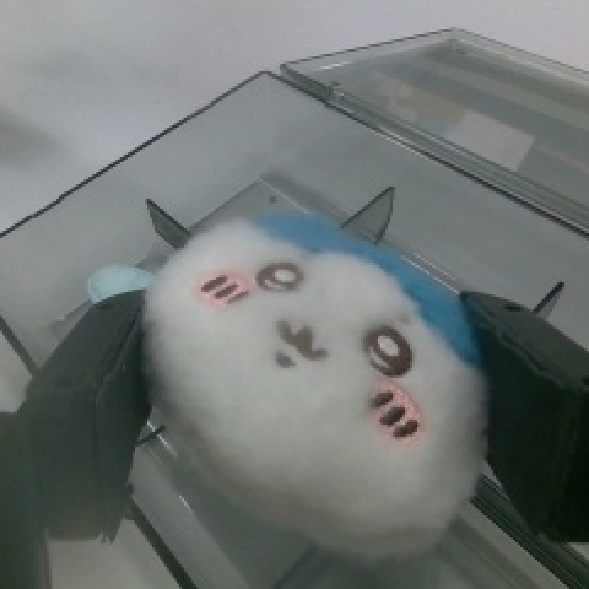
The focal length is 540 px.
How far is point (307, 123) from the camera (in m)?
0.194
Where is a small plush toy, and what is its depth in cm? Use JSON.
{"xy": [317, 386], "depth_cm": 7.5}
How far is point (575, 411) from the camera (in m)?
0.064
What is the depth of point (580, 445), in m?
0.065
